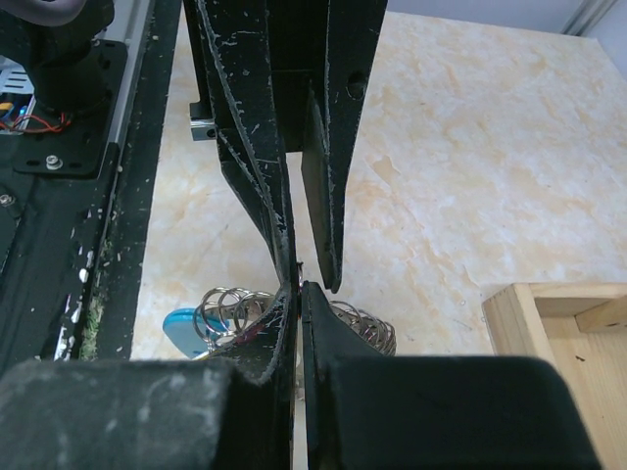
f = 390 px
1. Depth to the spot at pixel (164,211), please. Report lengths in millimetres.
358 mm
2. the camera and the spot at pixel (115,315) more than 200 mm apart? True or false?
true
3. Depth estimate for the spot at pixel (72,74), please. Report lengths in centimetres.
34.7 cm
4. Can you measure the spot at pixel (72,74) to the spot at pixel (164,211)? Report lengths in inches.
5.8 in
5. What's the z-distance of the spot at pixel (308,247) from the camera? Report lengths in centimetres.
36.6 cm
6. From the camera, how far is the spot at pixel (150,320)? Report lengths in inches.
12.1 in
